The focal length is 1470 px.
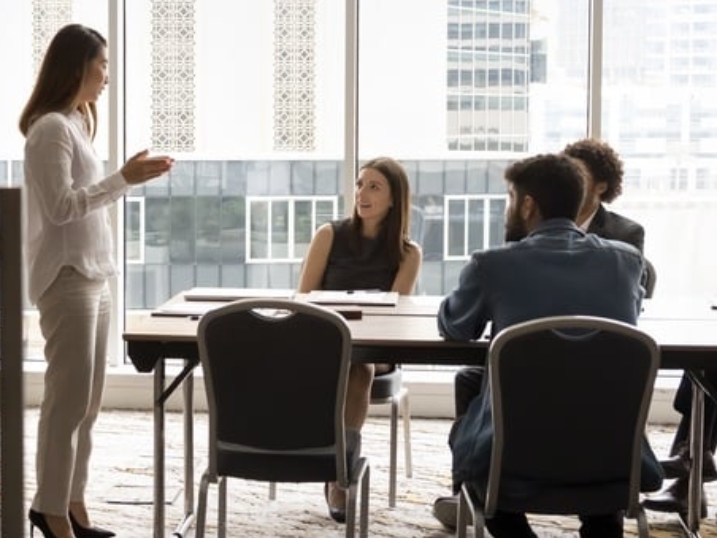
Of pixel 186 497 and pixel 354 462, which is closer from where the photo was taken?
pixel 354 462

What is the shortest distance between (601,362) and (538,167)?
28.0 inches

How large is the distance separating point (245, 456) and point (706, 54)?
4159 mm

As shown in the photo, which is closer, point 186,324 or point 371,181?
point 186,324

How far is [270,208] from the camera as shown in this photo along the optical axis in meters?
7.51

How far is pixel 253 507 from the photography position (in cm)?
546

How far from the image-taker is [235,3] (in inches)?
292

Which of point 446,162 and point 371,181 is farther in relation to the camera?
point 446,162

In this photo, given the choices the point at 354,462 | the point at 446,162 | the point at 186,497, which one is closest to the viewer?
the point at 354,462

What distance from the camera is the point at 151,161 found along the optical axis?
13.5 feet

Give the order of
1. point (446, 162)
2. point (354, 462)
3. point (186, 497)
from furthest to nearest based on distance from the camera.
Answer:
point (446, 162) > point (186, 497) > point (354, 462)

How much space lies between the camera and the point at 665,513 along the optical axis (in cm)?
538

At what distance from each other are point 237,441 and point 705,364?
1349mm

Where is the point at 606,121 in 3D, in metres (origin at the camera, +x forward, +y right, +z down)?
(7.44, 1.22, -0.73)

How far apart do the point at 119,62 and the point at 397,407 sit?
9.01 ft

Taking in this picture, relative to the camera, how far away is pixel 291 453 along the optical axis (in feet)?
13.4

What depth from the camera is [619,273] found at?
410 cm

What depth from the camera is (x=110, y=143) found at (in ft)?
24.5

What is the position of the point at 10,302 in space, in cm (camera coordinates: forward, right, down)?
(147, -35, 3)

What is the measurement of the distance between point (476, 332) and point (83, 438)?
1412 mm

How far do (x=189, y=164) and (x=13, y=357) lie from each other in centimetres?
607

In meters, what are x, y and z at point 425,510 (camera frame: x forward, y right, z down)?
(5.51, 0.24, 0.89)

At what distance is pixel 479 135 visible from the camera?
7443mm
